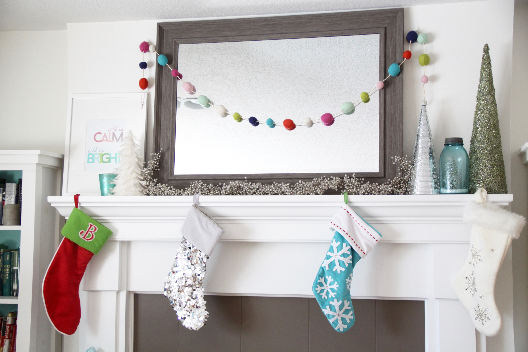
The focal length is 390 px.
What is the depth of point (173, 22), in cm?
159.4
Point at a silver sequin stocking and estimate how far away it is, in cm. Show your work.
Location: (188, 286)
Edge pixels: (184, 237), (190, 328)
Span in the image = sqrt((190 - 184)^2 + (328 - 237)^2) = 91 px
Real span: about 31.3 cm
Distance = focal length * real span / span in the image = 390 * 31.3 / 91 = 134.1 cm
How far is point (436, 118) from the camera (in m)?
1.472
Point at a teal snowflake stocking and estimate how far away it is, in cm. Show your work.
Location: (342, 266)
Edge pixels: (332, 326), (354, 211)
Span in the image = sqrt((354 - 332)^2 + (326 - 211)^2) = 117 px
Real span: about 38.5 cm
Distance = focal length * real span / span in the image = 390 * 38.5 / 117 = 128.3 cm
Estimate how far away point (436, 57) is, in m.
1.486
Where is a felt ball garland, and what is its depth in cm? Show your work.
Location: (289, 123)
Edge pixels: (141, 87), (426, 81)
Span in the image = sqrt((426 - 141)^2 + (87 - 81)^2) = 285 px
Real span: about 107.0 cm
Distance = focal length * real span / span in the image = 390 * 107.0 / 285 = 146.4 cm
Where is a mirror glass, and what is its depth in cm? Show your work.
Location: (279, 101)
Edge pixels: (177, 116), (377, 96)
Span in the image = sqrt((377 - 177)^2 + (116 - 96)^2) = 201 px
Real span: about 78.0 cm
Distance = focal length * real span / span in the image = 390 * 78.0 / 201 = 151.3 cm
